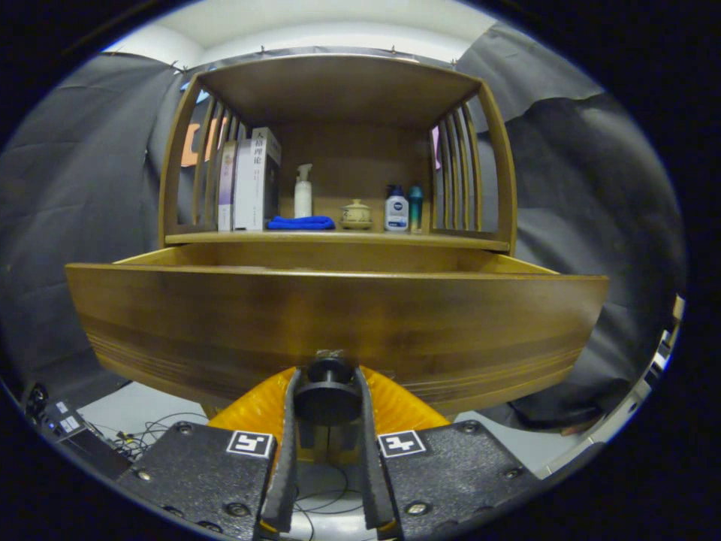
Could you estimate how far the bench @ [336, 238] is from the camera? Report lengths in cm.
29.7
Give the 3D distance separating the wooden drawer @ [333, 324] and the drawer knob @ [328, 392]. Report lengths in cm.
4.6
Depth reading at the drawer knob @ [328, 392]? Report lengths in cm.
9.6
